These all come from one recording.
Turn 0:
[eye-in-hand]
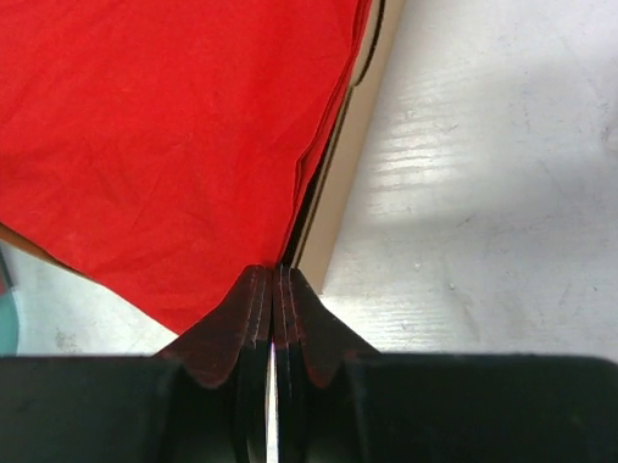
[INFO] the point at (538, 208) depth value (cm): 18.9
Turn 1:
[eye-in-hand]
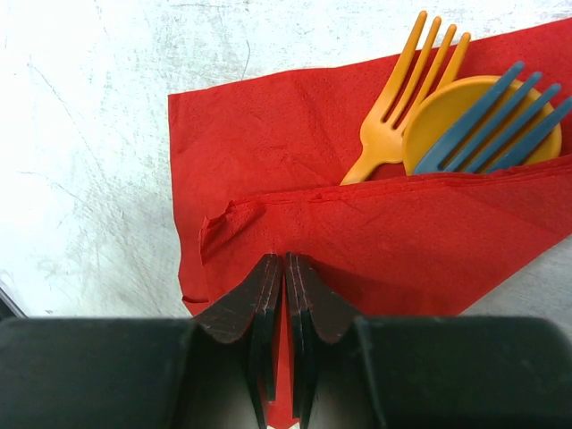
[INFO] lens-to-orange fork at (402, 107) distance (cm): 11.9
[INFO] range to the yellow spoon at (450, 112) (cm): 10.7
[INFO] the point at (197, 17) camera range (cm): 17.7
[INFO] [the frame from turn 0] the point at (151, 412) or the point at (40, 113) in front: point at (151, 412)
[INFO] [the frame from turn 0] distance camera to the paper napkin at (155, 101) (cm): 19.1
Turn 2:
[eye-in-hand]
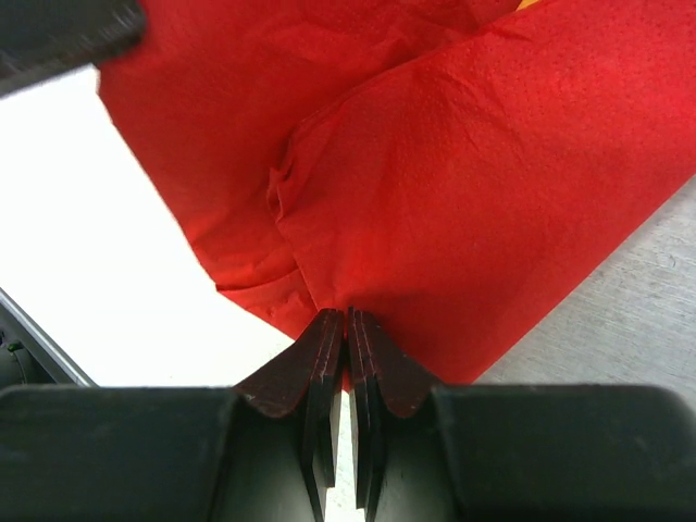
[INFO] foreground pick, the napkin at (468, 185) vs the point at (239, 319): napkin at (468, 185)
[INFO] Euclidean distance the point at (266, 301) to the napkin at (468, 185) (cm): 7.9
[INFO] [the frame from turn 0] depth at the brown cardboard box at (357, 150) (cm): 19.5
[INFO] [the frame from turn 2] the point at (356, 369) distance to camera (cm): 10.0
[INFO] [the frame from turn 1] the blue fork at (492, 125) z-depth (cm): 10.1
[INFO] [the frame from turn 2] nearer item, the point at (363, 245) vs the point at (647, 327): point at (647, 327)
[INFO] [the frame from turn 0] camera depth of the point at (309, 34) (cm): 16.4
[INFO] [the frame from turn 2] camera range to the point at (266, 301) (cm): 15.1
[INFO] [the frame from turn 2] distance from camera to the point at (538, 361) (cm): 12.3
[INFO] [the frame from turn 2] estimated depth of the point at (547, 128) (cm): 10.1
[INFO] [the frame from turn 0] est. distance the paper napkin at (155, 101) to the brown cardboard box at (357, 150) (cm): 8.5
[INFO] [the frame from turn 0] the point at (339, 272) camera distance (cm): 21.6
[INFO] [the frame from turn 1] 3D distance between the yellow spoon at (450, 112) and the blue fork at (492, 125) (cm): 1.2
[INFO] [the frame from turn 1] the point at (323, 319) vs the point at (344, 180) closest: point at (323, 319)
